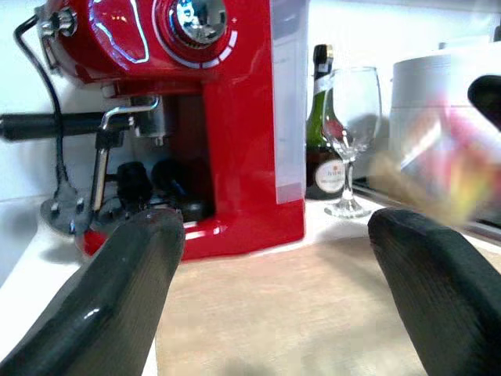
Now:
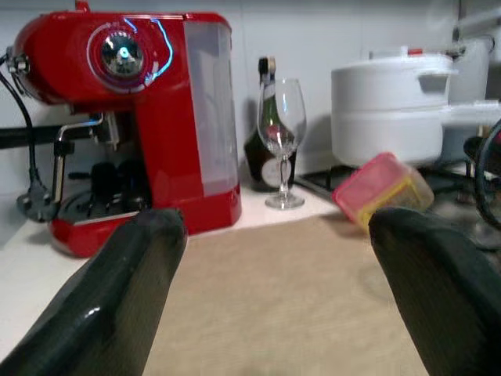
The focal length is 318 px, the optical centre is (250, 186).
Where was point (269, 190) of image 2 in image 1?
[324, 197]
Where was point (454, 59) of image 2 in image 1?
out of view
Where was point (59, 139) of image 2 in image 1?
[104, 128]
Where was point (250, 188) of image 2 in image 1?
hidden
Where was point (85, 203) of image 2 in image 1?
[116, 211]
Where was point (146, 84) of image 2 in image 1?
[221, 59]
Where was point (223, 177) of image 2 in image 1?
[297, 180]
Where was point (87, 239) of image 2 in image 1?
hidden
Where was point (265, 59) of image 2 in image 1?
[324, 46]
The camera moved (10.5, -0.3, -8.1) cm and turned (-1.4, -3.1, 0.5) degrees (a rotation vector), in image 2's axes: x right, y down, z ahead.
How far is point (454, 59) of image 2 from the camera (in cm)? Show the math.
In image 1: out of view, so can't triangulate
Depth: about 59.8 cm
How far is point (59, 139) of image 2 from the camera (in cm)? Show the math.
In image 1: (104, 128)
Lens distortion: small
With the camera's turn undone = (104, 128) rotated by (1.4, 3.1, -0.5) degrees = (123, 123)
Shift in x = 123 - 59 = 64 px
Pixels from centre = 123 - 250 = -127 px
Depth = (focal length * move right - pixels from centre * move ahead) / shift = (318 * 10.5 - (-127) * (-8.1)) / 64 = (3339 - 1028.7) / 64 = 2310.3 / 64 = 36.1 cm
